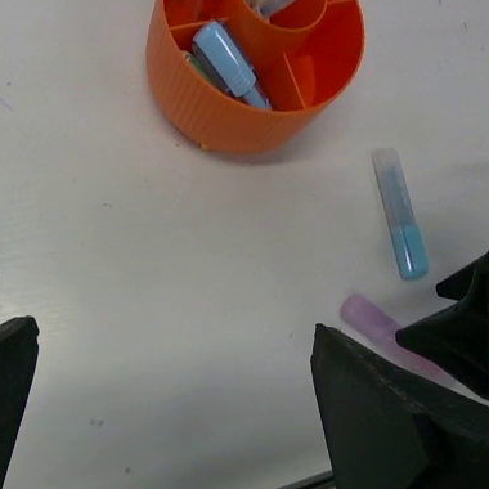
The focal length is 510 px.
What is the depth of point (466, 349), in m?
0.324
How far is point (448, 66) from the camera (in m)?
0.495
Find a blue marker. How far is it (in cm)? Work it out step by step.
Position in the image: (407, 242)
Edges: (384, 149), (416, 278)
Apparent size = √((416 - 384)² + (278 - 149)²) = 133 px
True size ≈ 11.8 cm
Depth = focal length · true size / apparent size = 510 · 11.8 / 133 = 45.2 cm
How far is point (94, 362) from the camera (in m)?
0.365
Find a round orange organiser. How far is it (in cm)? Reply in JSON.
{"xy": [287, 40], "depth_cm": 32.1}
